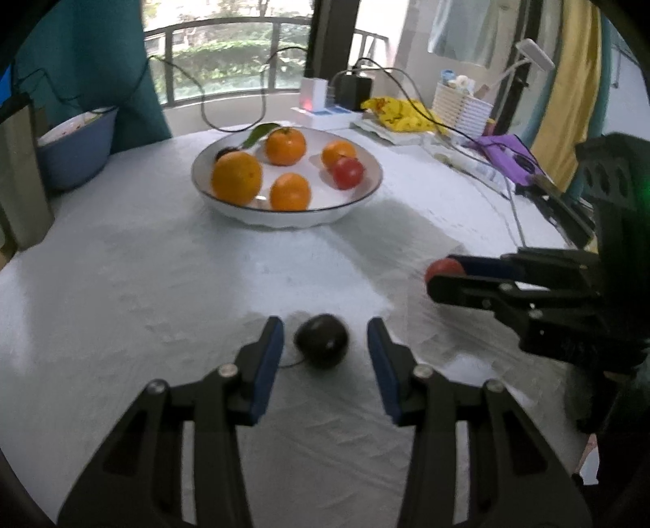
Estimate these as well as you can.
How wide does the hand have to open to take the dark plum? Give it in millimetres. Format: JSON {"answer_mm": 27}
